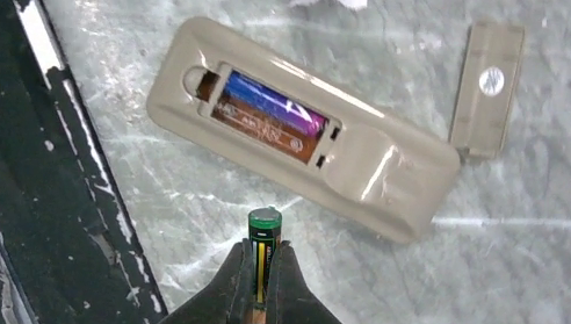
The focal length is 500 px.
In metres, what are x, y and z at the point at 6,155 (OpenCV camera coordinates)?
(-0.129, -0.003, 0.231)

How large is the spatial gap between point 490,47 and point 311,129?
0.289ft

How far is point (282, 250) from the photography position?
13.7cm

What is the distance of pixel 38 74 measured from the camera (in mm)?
227

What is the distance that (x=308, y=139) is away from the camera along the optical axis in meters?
0.209

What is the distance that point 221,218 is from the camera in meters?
0.235

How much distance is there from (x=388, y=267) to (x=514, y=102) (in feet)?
0.309

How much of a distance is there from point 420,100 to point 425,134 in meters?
0.021

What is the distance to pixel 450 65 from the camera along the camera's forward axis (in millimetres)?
226

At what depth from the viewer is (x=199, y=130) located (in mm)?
210

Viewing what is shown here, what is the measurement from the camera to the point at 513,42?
222 mm

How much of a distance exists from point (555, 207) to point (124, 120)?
202mm

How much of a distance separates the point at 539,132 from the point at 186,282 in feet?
0.582

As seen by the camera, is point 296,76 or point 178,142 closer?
point 296,76

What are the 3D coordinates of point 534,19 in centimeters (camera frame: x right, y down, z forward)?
(10.8, -6.2, 22.3)

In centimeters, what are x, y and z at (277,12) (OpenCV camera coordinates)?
(-0.3, -6.5, 22.3)

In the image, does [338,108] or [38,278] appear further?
[38,278]

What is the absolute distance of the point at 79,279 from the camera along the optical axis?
23.8 centimetres

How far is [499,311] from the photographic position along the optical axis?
0.784ft

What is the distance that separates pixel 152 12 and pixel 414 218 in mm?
145

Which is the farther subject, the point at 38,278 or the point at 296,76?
the point at 38,278
